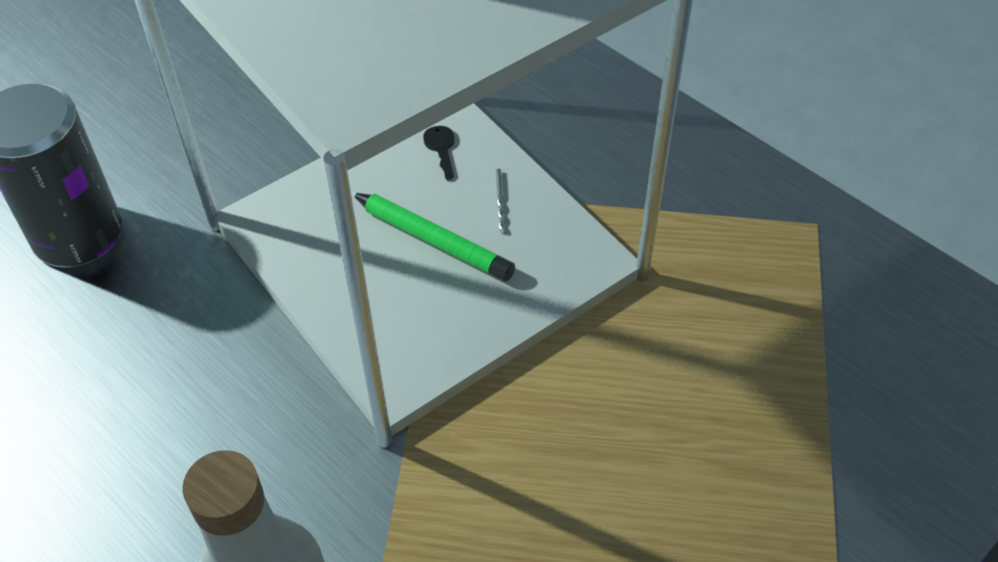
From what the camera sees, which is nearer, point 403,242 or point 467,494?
point 467,494

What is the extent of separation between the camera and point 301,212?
2.741 ft

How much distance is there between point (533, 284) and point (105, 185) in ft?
1.007

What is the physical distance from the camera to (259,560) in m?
0.496

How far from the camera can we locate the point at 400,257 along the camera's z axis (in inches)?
31.89

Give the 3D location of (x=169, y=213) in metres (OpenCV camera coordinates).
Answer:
(-0.244, -0.050, 0.854)

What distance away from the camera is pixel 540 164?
34.68 inches

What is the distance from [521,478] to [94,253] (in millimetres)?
347

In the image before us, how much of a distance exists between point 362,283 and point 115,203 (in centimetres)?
32.2

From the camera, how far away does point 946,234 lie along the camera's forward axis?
6.437ft

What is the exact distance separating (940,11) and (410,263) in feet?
6.051

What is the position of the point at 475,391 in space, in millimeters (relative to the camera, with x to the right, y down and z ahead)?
(-16, 72, 759)

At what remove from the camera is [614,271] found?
0.801 meters

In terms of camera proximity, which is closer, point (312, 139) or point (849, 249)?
point (312, 139)

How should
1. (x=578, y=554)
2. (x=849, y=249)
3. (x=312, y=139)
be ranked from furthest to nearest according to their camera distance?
(x=849, y=249)
(x=578, y=554)
(x=312, y=139)

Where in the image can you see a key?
(440, 146)

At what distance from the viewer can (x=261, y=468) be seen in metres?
0.728

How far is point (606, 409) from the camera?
750mm
